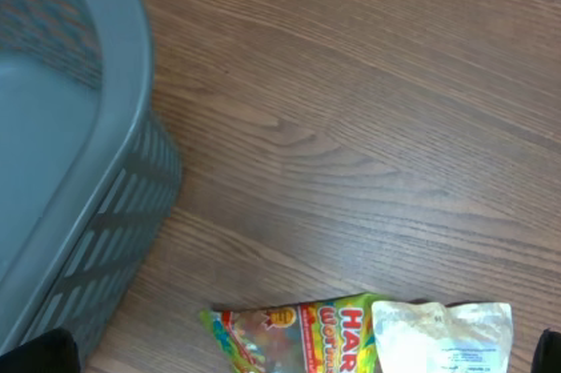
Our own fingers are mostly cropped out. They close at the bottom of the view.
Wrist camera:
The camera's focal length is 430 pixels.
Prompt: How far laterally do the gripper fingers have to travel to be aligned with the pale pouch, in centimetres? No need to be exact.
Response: Roughly 13 cm to the right.

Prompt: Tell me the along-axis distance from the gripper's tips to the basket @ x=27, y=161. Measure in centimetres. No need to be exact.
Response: Estimated 33 cm.

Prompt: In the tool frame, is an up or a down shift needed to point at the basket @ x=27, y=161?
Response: It's down in the gripper's frame.

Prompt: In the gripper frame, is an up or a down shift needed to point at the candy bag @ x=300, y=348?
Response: It's down in the gripper's frame.

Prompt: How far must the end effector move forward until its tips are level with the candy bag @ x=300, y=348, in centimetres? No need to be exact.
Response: It's 23 cm.

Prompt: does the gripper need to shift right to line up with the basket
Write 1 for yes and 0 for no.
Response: 0

